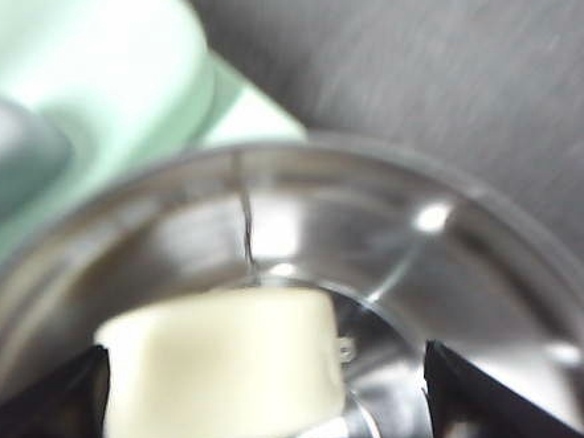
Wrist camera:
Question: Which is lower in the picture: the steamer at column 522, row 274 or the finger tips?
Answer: The finger tips.

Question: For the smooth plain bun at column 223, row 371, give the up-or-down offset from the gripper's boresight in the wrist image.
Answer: Down 0.6 centimeters.

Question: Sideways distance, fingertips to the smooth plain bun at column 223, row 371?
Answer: Left 1.0 centimeters.

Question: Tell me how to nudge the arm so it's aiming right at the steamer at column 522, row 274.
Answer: Right 5.3 centimeters; up 1.6 centimeters.

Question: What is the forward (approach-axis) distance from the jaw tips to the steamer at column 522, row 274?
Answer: 0.9 centimeters.

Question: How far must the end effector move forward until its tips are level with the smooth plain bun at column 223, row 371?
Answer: 0.6 centimeters.

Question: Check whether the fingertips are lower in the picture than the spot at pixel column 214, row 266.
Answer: Yes.

